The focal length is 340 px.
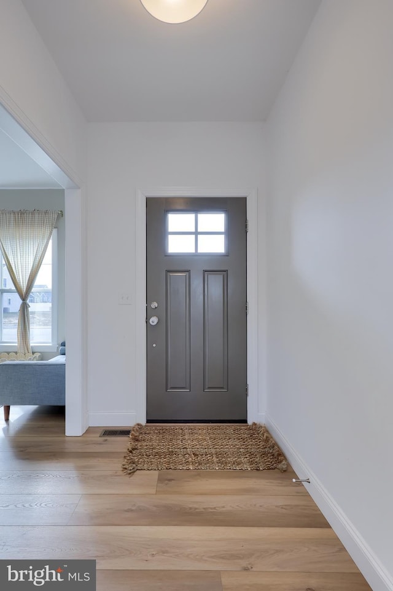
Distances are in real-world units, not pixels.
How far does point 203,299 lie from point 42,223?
9.53ft

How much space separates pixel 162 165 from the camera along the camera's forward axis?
9.96 ft

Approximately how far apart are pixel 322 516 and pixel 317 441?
0.36 metres

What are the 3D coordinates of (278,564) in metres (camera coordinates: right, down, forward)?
(0.35, 1.14, 1.44)

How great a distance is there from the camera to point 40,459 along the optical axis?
2.40m

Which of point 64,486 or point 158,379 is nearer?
point 64,486

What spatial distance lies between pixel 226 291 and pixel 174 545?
6.48 ft

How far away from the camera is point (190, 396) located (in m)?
3.08

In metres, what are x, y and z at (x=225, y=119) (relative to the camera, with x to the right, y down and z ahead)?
(0.25, -1.55, 3.00)

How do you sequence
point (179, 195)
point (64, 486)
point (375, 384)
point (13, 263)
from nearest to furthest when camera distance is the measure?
point (375, 384) → point (64, 486) → point (179, 195) → point (13, 263)

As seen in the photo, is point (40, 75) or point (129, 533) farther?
point (40, 75)

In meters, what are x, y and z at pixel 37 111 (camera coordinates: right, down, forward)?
(-0.93, -1.08, 2.00)

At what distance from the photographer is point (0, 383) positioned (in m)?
3.12

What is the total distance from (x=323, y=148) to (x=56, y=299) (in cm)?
402

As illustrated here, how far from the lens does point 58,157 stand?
235 cm

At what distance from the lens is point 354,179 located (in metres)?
1.48

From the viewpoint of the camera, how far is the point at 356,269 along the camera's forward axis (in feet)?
4.76

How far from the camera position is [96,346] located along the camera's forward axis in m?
3.01

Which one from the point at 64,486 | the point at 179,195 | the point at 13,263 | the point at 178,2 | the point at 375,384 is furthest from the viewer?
the point at 13,263

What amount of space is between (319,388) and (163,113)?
2.49 m

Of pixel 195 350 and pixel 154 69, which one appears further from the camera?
pixel 195 350

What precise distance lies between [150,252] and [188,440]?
1.62 metres

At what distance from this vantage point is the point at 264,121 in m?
3.03
